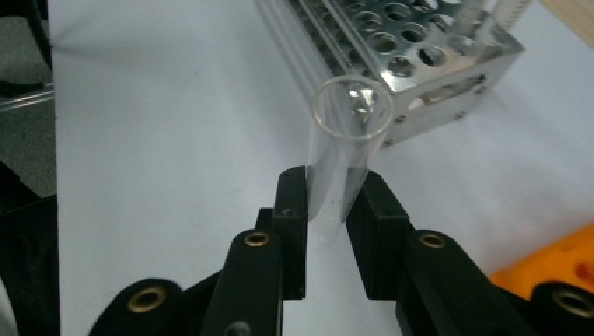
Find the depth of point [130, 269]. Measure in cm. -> 21.2 cm.
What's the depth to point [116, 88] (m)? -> 0.283 m.
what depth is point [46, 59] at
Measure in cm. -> 30.2 cm.
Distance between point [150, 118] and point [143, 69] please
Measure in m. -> 0.061 m.
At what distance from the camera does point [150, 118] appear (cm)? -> 26.8 cm.
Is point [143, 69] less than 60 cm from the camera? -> Yep.
